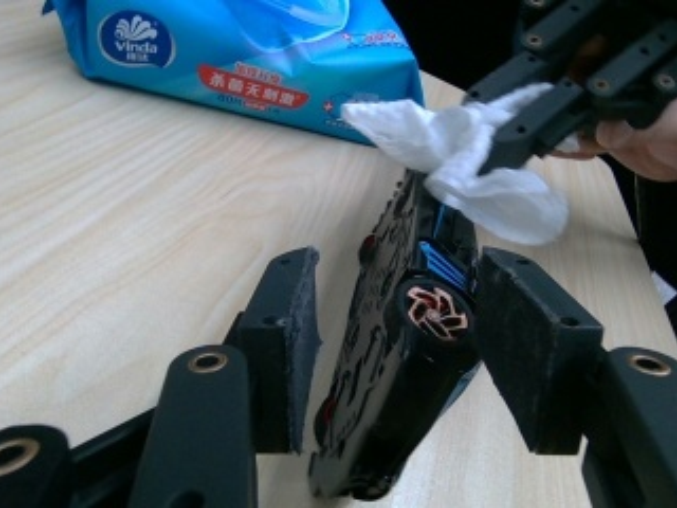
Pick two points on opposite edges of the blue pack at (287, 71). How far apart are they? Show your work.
True size: about 18.8 cm
Edges: (83, 71), (417, 71)
Size in pixels = 417 - 83 = 334 px
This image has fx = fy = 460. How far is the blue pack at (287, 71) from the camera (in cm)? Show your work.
Distance = focal length * true size / size in pixels = 460 * 18.8 / 334 = 25.9 cm
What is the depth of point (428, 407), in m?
0.083
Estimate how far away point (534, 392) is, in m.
0.075
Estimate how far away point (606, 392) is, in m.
0.066
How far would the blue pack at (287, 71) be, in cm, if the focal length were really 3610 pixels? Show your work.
Distance = focal length * true size / size in pixels = 3610 * 18.8 / 334 = 203.2 cm
